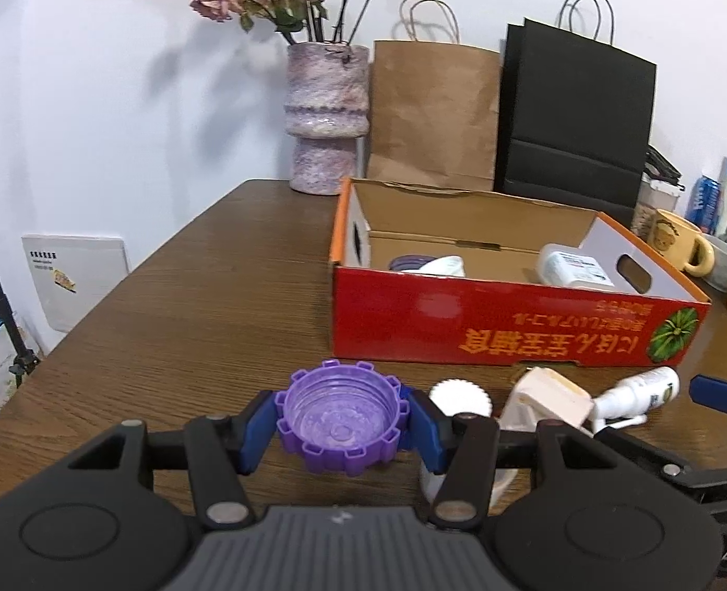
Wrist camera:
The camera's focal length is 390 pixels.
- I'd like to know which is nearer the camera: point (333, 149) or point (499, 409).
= point (499, 409)
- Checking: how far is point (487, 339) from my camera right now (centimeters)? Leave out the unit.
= 26
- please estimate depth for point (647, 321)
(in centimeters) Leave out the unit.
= 25
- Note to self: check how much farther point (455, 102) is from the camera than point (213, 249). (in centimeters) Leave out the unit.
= 15
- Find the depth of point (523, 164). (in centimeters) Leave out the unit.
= 55
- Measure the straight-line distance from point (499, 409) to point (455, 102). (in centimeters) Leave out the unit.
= 51
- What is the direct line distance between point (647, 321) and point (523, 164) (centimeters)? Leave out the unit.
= 38
